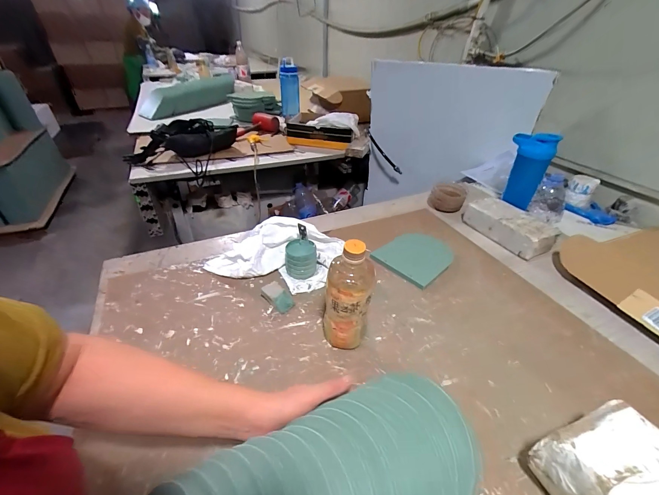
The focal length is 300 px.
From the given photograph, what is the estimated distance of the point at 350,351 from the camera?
1.670 feet

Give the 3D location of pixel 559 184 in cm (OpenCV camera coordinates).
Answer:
(65.9, -18.0, 85.5)

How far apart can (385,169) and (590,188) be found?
792 millimetres

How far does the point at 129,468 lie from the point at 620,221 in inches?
49.54

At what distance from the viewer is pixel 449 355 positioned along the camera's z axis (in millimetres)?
514

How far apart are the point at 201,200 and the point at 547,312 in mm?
1545

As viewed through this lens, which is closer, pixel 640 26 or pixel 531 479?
pixel 531 479

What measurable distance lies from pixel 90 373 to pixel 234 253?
15.03 inches

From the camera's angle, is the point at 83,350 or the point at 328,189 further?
the point at 328,189

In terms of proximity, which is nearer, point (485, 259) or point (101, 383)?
point (101, 383)

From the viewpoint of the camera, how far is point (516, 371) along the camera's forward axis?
0.497 metres

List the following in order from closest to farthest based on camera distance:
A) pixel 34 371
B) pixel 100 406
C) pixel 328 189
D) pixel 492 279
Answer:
pixel 34 371, pixel 100 406, pixel 492 279, pixel 328 189

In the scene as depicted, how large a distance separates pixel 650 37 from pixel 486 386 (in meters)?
1.105

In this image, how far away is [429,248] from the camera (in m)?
0.741

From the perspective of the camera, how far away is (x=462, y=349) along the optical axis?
0.526 meters

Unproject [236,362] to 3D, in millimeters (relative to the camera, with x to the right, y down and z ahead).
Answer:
(-150, 186, 483)

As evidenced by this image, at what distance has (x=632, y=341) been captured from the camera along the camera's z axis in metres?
0.547

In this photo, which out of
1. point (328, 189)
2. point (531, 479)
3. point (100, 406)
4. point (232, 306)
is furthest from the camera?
point (328, 189)

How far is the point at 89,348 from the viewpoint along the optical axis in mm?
309

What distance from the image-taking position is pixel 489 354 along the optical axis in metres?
0.524

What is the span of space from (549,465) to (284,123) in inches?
68.45

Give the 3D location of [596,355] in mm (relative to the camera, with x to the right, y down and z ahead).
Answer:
(460, 185, 514)

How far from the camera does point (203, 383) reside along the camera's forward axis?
1.079 feet
